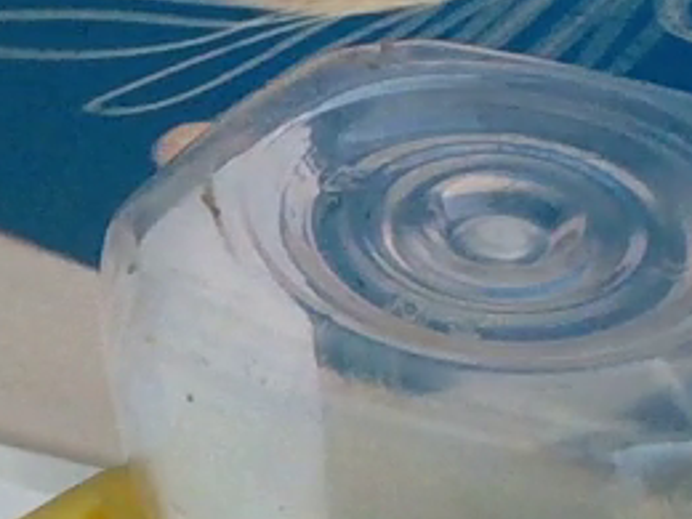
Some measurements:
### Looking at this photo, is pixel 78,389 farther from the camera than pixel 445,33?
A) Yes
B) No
A)

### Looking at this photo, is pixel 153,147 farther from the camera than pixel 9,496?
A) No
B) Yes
A)

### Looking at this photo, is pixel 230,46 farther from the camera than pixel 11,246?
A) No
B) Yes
A)

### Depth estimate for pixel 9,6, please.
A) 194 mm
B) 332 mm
B)

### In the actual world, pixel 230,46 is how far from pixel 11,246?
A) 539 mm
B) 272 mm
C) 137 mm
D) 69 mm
C)

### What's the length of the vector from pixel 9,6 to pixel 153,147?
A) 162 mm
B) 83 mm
B)

